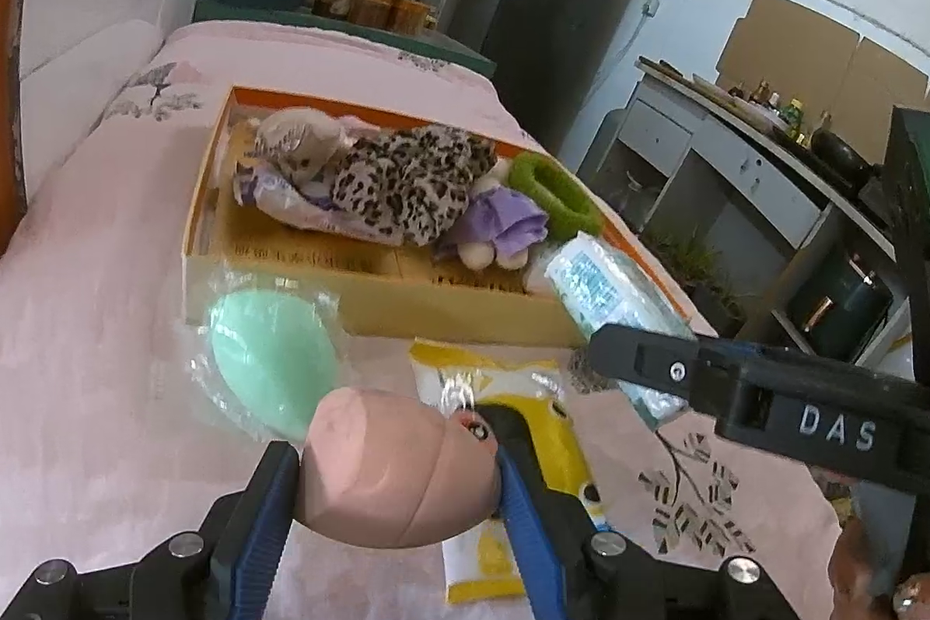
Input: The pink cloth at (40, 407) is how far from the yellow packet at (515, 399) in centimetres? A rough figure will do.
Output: 19 cm
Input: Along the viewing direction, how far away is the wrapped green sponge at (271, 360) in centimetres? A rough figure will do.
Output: 15 cm
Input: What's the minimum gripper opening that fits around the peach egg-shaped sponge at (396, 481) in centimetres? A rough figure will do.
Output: 5 cm
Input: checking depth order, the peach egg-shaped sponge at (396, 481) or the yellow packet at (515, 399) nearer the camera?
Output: the peach egg-shaped sponge
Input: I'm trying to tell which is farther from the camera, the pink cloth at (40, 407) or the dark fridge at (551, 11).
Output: the dark fridge
